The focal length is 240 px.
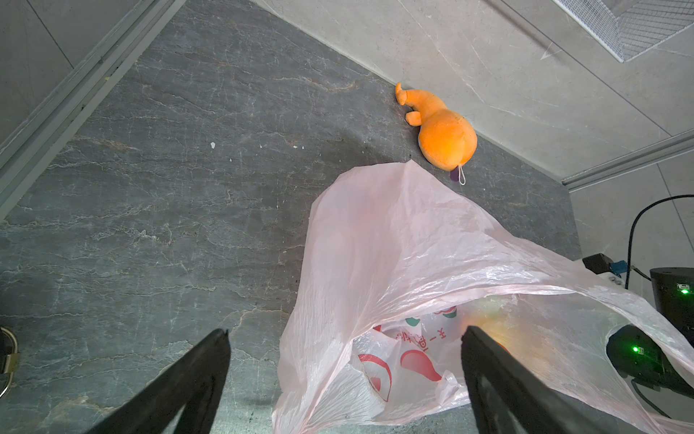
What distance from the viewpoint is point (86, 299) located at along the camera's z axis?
27.3 cm

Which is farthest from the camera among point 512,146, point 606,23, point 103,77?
point 512,146

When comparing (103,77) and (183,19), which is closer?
(103,77)

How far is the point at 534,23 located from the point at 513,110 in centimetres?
19.9

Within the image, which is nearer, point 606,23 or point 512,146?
point 606,23

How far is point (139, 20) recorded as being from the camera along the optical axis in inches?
16.63

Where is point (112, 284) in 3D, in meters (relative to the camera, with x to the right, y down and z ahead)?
(-0.275, 0.087, 0.285)

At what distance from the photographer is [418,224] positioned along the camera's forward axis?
0.230 meters

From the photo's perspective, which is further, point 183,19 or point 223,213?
point 183,19

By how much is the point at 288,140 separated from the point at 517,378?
0.428 meters

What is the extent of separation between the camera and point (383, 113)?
0.552 meters

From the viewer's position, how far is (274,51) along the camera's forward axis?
48.8cm

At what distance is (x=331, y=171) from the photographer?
1.478 feet

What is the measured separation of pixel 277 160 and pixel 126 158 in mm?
201

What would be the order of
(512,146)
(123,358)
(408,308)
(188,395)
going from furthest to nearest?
(512,146), (123,358), (408,308), (188,395)

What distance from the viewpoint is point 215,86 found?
416mm

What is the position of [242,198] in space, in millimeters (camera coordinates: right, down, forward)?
(-160, -12, 374)

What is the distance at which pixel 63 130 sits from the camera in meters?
0.316

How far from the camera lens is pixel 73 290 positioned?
271 millimetres

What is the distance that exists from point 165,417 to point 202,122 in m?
0.413

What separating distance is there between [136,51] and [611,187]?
3.851 ft

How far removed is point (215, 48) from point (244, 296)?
1.335ft

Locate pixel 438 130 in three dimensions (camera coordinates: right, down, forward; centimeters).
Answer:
(18.6, -14.4, 49.5)
